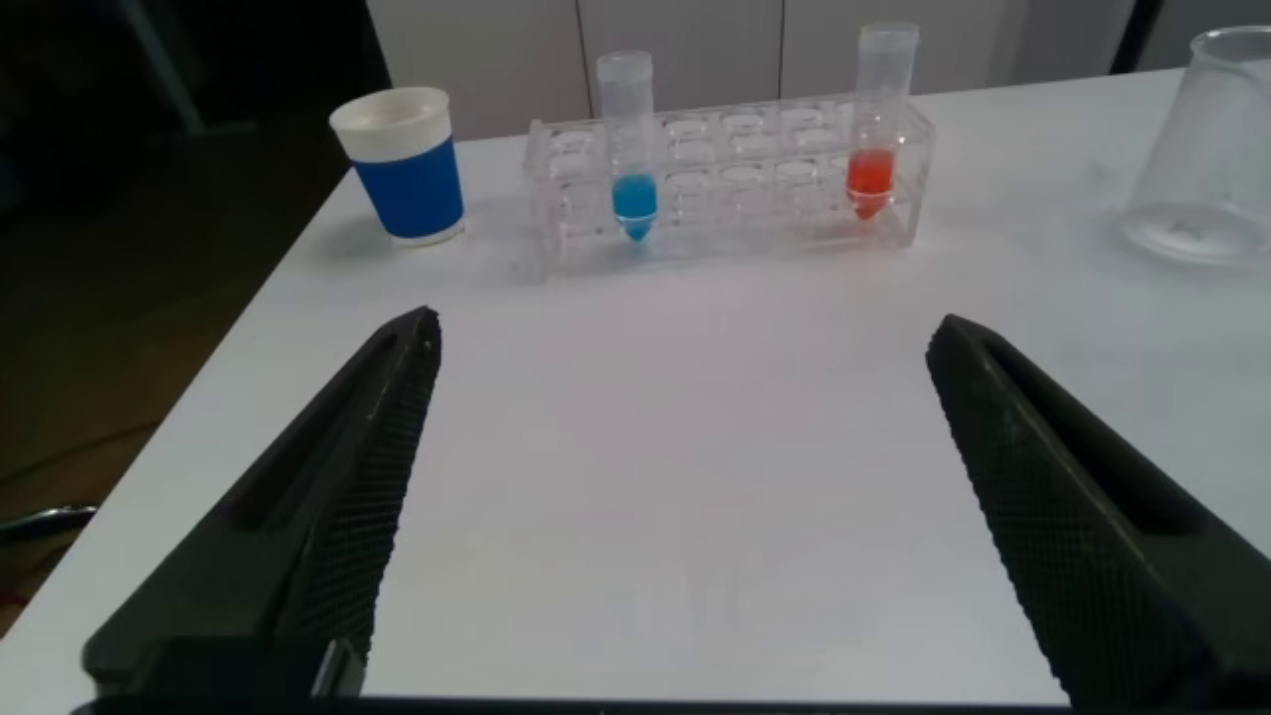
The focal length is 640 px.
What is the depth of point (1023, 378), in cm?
9.5
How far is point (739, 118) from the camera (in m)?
0.408
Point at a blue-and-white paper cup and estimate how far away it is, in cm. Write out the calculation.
Pixel: (418, 209)
Endpoints: (386, 92), (408, 243)
Size in pixels = √((408 − 386)² + (243 − 92)²) = 153 px
True size ≈ 10.6 cm
Depth = focal length × true size / size in pixels = 640 × 10.6 / 153 = 44.3 cm
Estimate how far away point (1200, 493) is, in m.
0.252
